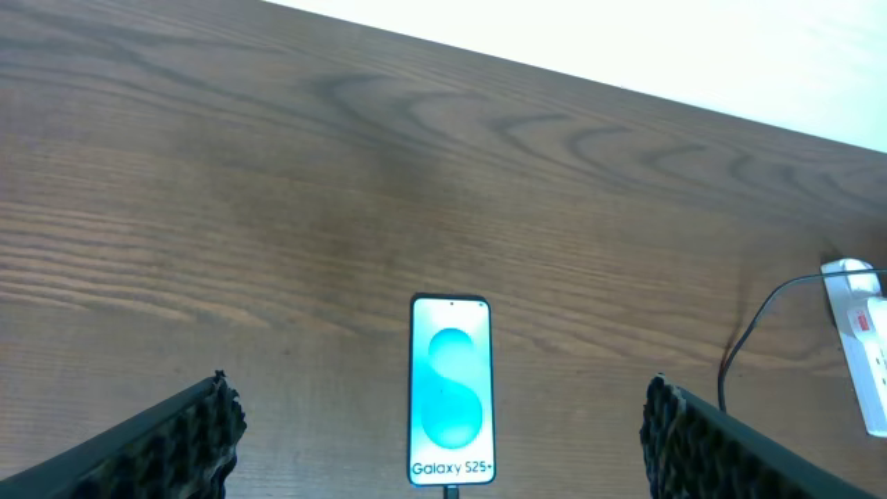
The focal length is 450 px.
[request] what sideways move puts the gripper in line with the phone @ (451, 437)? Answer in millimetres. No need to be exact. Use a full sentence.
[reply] The lateral move that lines the hand up with the phone is 4 millimetres to the right.
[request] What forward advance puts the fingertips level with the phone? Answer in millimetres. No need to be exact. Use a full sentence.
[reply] The approach depth from the fingertips to the phone is about 204 millimetres.
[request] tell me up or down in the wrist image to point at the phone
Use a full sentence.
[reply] In this camera frame, the fingers aim at the phone once they move down.
